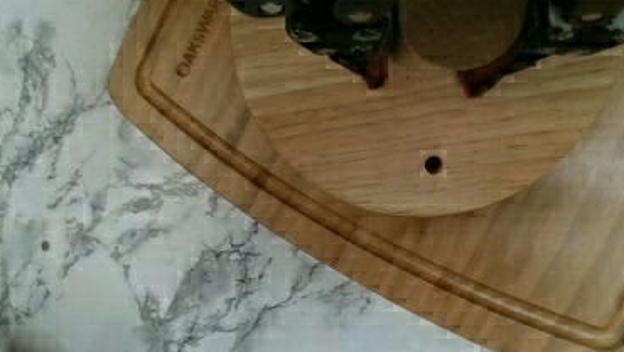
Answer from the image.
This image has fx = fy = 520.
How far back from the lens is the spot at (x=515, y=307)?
23 cm.
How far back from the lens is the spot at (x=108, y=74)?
29 cm.
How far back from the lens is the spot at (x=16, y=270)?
33 cm.
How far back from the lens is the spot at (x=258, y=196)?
26 cm.
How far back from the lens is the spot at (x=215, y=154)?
27 cm.
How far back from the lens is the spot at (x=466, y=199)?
19 cm.
